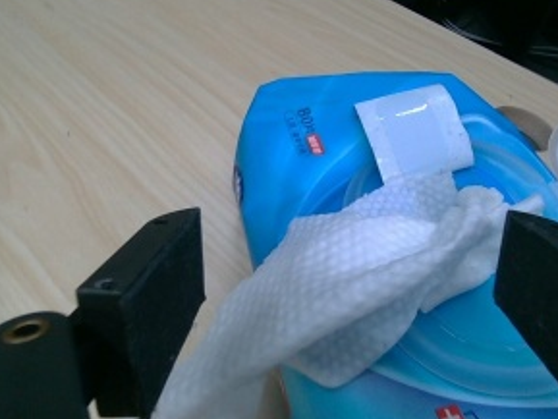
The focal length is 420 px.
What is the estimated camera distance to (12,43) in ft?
1.002

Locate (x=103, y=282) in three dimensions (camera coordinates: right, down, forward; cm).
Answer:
(-2.6, 1.1, 6.4)

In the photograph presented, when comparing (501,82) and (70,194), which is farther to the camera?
(501,82)

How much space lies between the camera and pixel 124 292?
0.203ft

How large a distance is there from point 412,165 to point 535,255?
84 mm

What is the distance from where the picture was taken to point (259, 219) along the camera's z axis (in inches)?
6.40

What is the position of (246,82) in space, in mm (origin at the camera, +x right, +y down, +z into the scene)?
(-22, -89, 295)

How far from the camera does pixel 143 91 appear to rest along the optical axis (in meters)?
0.280

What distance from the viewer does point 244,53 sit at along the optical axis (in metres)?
0.318

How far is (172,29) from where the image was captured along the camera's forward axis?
1.091 feet

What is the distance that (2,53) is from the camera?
0.297 metres

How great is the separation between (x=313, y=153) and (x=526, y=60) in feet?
5.499

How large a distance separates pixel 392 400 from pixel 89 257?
0.150 meters

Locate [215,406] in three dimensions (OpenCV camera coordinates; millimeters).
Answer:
(-16, 49, 107)

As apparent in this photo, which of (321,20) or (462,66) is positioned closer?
(462,66)

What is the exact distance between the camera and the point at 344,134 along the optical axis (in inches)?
6.80

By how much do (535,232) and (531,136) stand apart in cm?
24.9

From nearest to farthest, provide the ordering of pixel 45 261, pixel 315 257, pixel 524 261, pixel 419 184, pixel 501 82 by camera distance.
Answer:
pixel 524 261 → pixel 315 257 → pixel 419 184 → pixel 45 261 → pixel 501 82

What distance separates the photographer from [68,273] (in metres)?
0.194

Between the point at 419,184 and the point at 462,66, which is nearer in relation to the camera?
the point at 419,184

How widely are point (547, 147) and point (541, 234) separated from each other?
24.0 cm

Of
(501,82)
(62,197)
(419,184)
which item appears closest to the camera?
(419,184)

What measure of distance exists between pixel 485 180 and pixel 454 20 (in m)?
1.836
